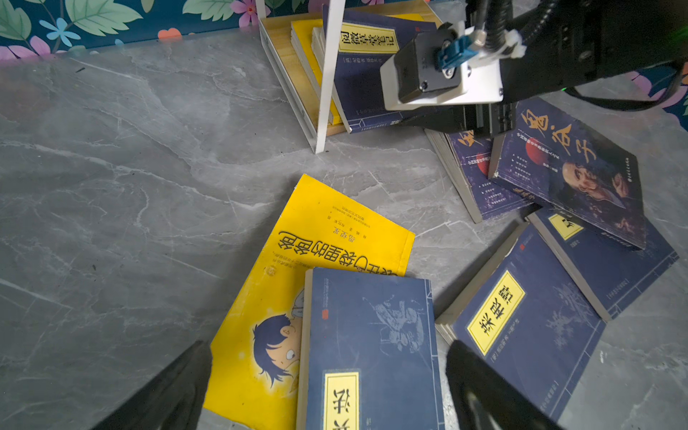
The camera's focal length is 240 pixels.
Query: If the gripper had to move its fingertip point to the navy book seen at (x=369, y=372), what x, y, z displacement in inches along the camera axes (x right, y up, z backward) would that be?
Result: 1.3, -2.8, -4.2
